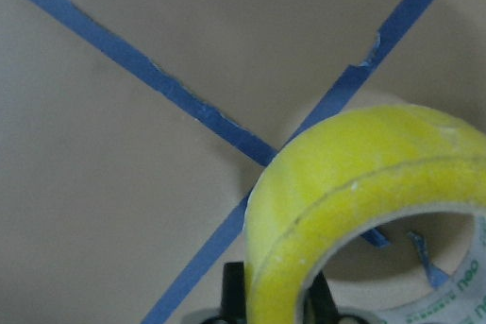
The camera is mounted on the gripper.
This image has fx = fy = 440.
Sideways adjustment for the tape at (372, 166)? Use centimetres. 2.6 cm right
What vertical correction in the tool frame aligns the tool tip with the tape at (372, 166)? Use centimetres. 5.2 cm up
